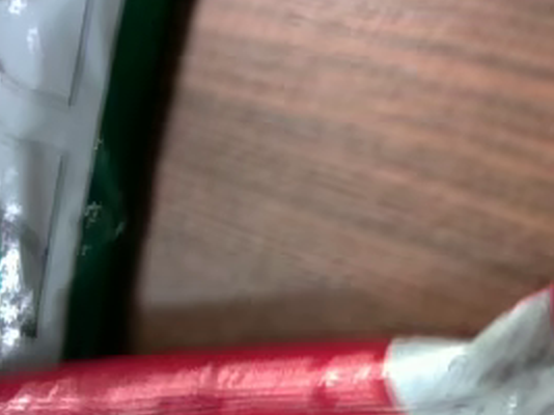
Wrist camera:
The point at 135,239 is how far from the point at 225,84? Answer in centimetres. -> 3.8 centimeters.
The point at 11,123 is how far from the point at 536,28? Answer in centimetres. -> 9.0 centimeters.
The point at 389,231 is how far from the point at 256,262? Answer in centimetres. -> 2.7 centimeters.
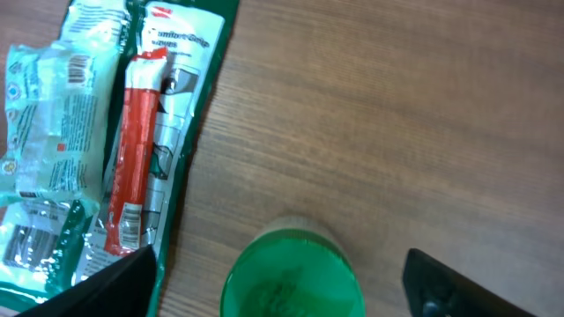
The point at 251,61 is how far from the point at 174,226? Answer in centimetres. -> 14.2 centimeters.
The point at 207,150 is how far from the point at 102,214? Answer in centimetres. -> 9.2 centimeters.
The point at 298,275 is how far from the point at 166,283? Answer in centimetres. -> 13.8 centimeters.
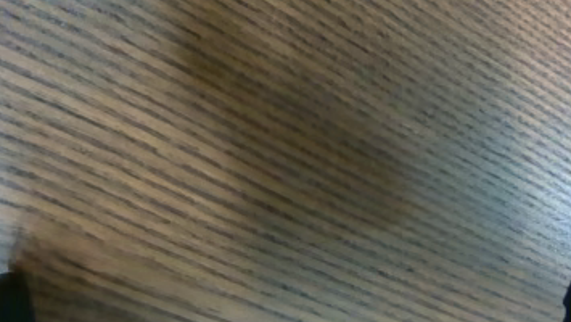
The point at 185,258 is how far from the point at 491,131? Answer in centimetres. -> 7.1 centimeters.
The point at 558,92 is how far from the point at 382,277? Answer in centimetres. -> 5.7 centimeters.
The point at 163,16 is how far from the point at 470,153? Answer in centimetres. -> 7.0 centimeters.
